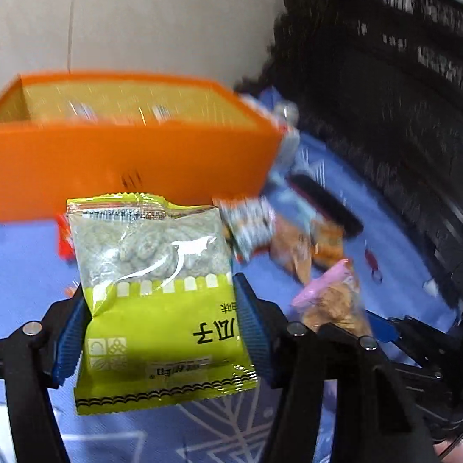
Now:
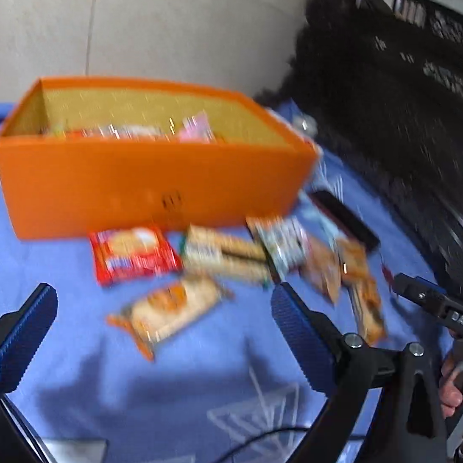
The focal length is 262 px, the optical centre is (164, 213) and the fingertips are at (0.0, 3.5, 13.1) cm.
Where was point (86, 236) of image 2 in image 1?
[54, 216]
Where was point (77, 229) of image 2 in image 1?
[46, 210]
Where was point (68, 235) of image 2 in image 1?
[38, 216]
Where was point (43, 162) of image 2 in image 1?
[13, 149]
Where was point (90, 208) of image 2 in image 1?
[58, 190]
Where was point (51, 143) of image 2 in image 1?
[22, 131]
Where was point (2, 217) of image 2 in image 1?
out of view
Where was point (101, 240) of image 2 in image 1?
[67, 219]
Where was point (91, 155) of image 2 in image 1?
[59, 141]
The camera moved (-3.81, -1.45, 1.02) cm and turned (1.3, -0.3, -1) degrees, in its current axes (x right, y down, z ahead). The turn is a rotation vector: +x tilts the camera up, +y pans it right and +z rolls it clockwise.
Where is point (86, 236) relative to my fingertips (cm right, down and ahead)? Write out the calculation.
Same point in image 1: (54, 216)
Lens distortion: too large to triangulate
Estimated depth ~ 26.2 cm
Right of the camera ~ -8.0 cm
Down from the camera ~ 2.4 cm
Offset = (right, down, depth) - fingertips = (-8.0, 2.4, 26.2) - (0.0, 3.5, 13.1) = (-8.0, -1.1, 13.1) cm
Between the fingers? no
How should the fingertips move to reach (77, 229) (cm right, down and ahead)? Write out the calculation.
Same point in image 1: (46, 210)
Lens distortion: too large to triangulate
Estimated depth ~ 25.2 cm
Right of the camera ~ -8.7 cm
Down from the camera ~ 1.6 cm
Offset = (right, down, depth) - fingertips = (-8.7, 1.6, 25.2) - (0.0, 3.5, 13.1) = (-8.7, -1.9, 12.1) cm
Between the fingers? no
